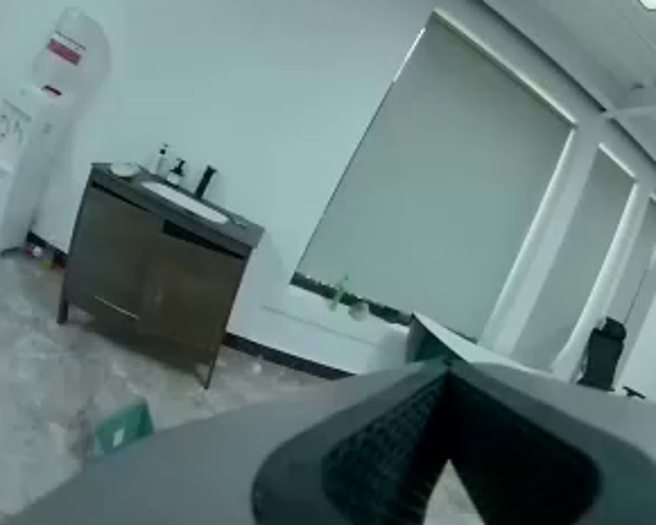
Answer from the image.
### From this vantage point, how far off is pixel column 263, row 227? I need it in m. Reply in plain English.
It's about 2.09 m away.

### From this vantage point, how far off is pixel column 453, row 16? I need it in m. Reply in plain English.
It's about 1.83 m away.

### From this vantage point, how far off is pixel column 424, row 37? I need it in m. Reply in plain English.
It's about 1.98 m away.

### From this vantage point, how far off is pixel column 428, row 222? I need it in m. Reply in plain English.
It's about 2.35 m away.

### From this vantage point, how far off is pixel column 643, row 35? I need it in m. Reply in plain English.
It's about 1.24 m away.

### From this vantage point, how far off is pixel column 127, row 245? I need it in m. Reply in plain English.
It's about 1.56 m away.

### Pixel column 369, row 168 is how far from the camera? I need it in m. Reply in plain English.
I'd say 2.20 m.

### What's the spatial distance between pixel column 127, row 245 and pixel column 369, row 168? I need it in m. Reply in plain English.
Straight line: 1.44 m.

